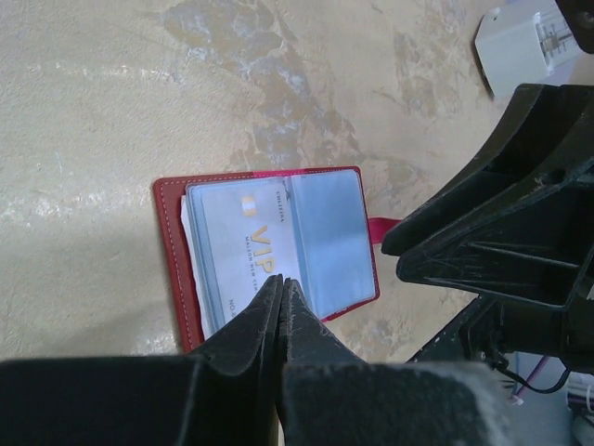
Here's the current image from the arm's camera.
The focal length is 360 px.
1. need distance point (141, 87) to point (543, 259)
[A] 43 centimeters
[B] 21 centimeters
[B] 21 centimeters
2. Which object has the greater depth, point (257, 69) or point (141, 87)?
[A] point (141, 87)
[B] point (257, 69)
[B] point (257, 69)
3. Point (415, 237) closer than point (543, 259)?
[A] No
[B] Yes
[A] No
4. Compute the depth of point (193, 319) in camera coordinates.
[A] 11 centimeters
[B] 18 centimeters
[B] 18 centimeters
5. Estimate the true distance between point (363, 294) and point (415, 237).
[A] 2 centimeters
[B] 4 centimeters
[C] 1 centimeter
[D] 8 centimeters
[D] 8 centimeters
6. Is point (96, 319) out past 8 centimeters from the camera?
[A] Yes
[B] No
[A] Yes
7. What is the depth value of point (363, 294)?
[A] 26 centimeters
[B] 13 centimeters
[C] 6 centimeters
[A] 26 centimeters
